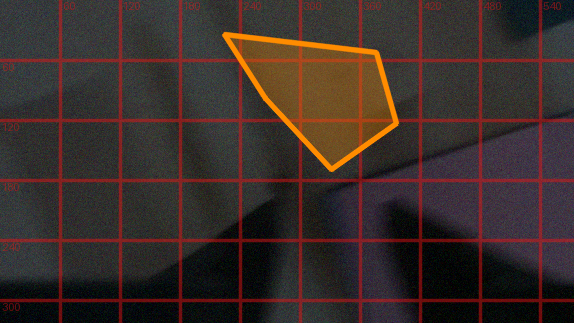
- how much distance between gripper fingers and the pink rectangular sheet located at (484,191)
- ~7.1 cm
